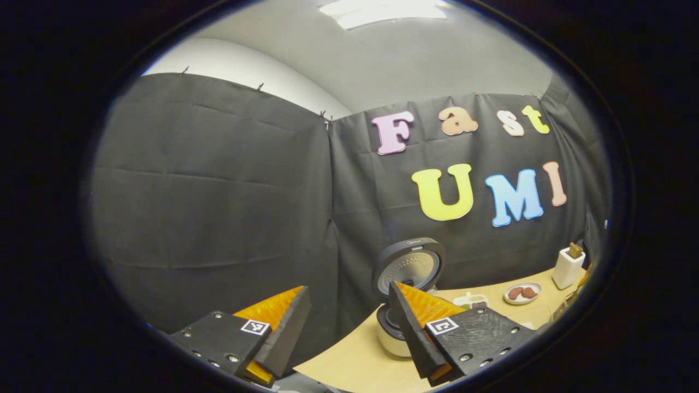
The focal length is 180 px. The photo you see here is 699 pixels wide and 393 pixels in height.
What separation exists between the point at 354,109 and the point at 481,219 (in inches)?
137.00

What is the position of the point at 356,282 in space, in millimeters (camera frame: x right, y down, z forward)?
(42, 610, 992)

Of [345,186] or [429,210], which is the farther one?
[345,186]

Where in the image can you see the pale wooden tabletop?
[360, 355]

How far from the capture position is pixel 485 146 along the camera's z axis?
0.766 meters

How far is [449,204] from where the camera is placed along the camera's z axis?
834 millimetres

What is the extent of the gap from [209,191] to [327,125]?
3.841 feet

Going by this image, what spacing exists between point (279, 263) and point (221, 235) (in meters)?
0.326

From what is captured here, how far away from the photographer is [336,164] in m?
1.236

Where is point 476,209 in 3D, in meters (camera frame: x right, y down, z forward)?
(0.683, 0.068, 0.760)

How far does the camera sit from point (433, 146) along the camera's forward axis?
0.933 meters

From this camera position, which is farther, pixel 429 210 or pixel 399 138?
pixel 399 138

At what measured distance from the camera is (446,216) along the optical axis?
2.674ft

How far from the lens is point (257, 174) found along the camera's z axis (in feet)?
2.583

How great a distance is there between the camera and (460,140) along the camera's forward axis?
0.855 m

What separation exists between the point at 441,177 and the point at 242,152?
1076 mm

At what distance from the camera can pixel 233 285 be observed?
529 mm

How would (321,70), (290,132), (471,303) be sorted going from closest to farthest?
(471,303) → (290,132) → (321,70)
